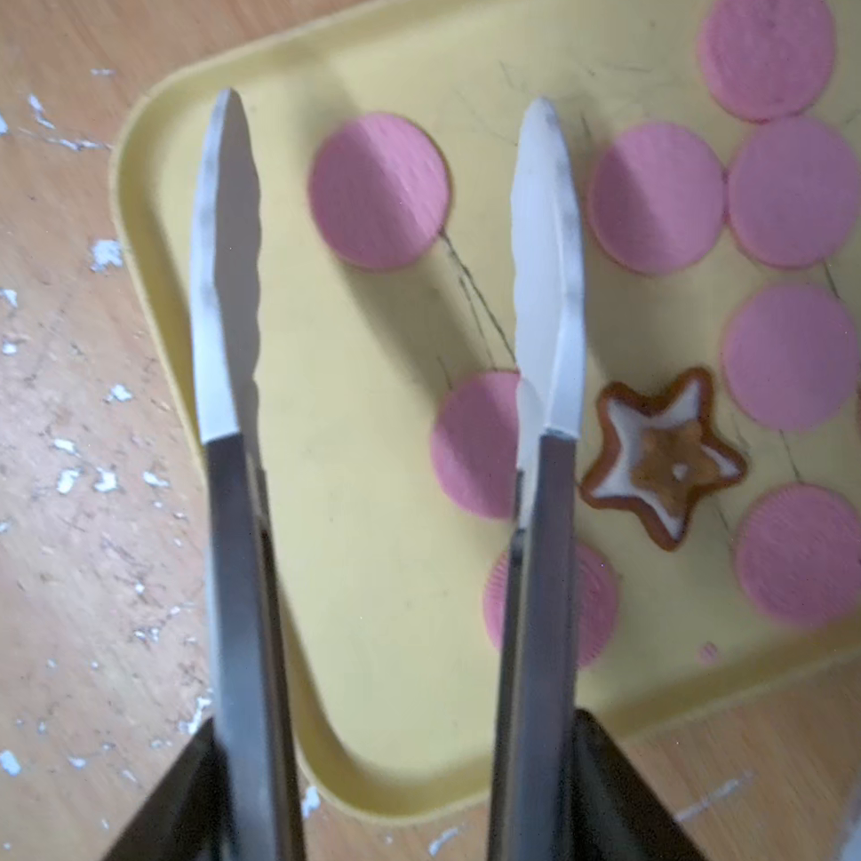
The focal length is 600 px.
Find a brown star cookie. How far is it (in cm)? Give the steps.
Location: (665, 455)
Opposite edges: (602, 509), (715, 389)
Apparent span = sqrt((715 - 602)^2 + (509 - 389)^2) = 165 px
True span: about 4.7 cm
Distance from the camera = focal length * true span / apparent span = 600 * 4.7 / 165 = 17.1 cm
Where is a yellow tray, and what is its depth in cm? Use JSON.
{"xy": [351, 596], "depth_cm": 18.9}
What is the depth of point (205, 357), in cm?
9.7
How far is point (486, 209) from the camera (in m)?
0.19
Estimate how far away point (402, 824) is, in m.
0.18
